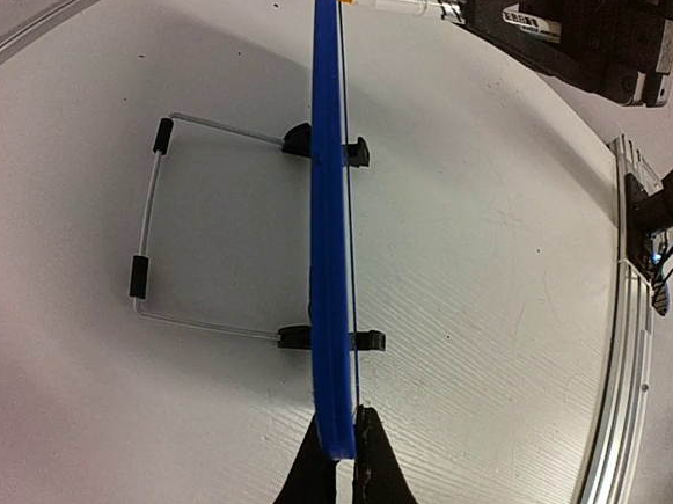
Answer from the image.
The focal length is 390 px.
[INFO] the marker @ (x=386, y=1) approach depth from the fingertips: 0.090 meters
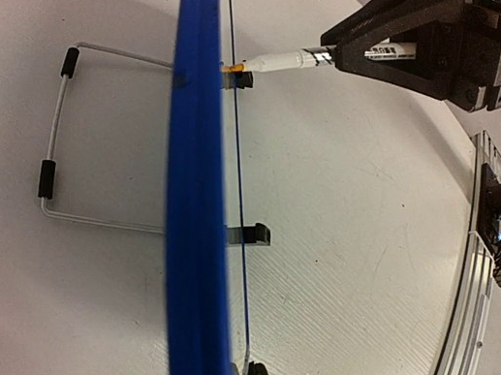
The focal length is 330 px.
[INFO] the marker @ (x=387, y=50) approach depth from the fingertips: 0.115 meters
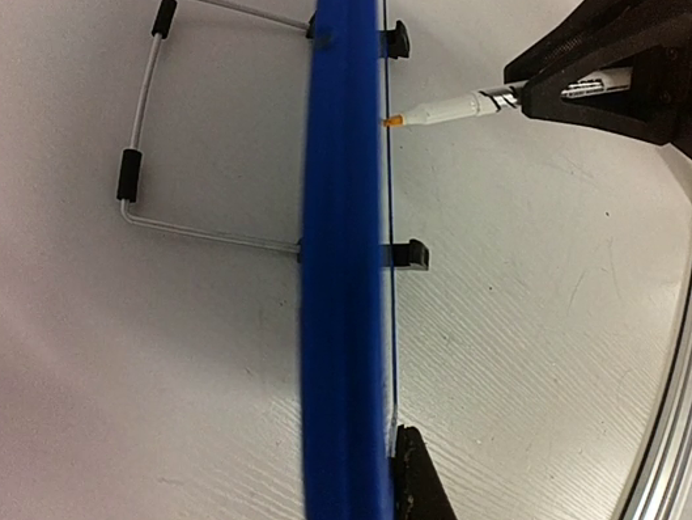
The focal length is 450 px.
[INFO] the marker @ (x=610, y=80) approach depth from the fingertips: 0.117 meters
